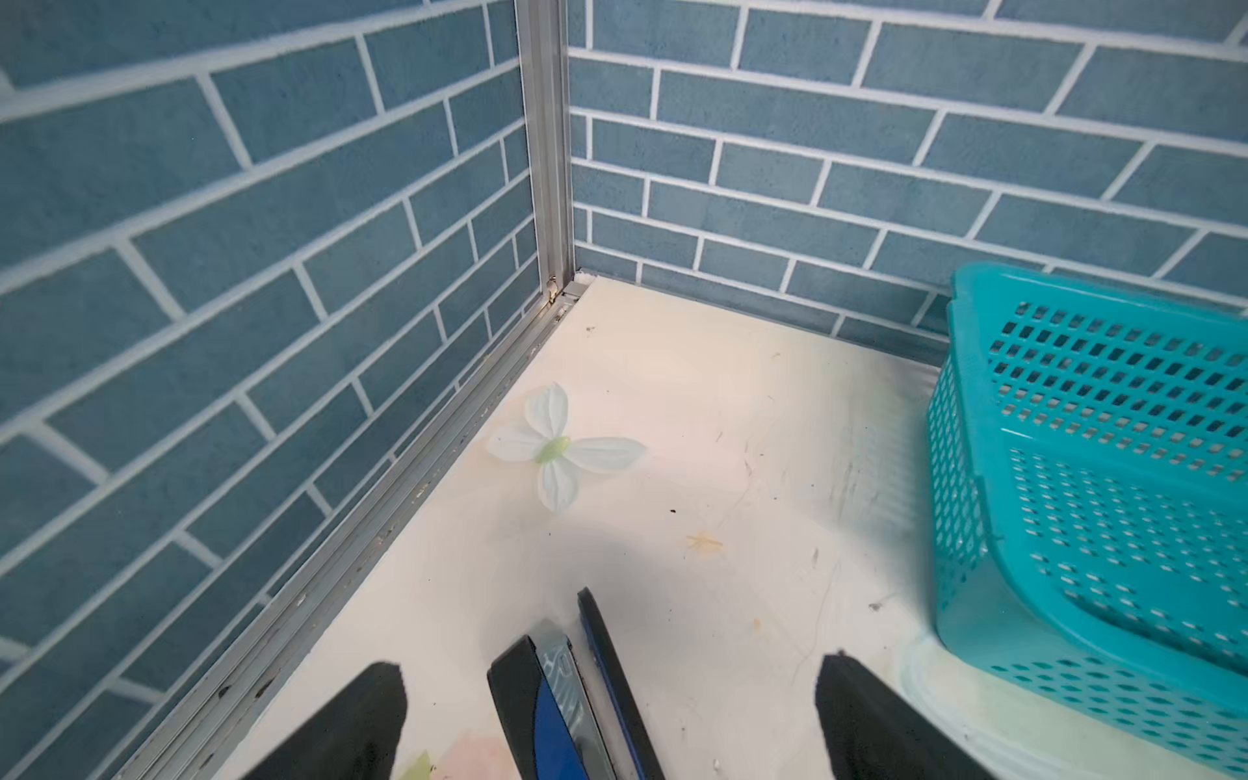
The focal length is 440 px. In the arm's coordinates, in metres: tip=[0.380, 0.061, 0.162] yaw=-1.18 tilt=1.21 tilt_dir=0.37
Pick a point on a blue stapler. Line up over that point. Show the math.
Blue stapler: at (561, 702)
Spot straight below the gripper: (591, 761)
Gap right in the picture ≈ -0.016 m
Gap up in the picture ≈ 0.022 m
Picture right, in the arm's axes = (cos(yaw), sin(yaw)) = (cos(-1.18), sin(-1.18)) = (0.381, -0.925)
Picture up, in the arm's axes = (-sin(yaw), cos(yaw)) = (0.925, 0.381)
Move = gap right * picture right + gap up * picture up = -0.016 * (0.381, -0.925) + 0.022 * (0.925, 0.381) = (0.014, 0.023) m
Target = tip + move = (0.380, 0.061) + (0.014, 0.023) = (0.394, 0.084) m
Length of the move = sqrt(0.014^2 + 0.023^2) = 0.027 m
Lined up before moving (within 0.02 m)? 0.027 >= 0.02, so no
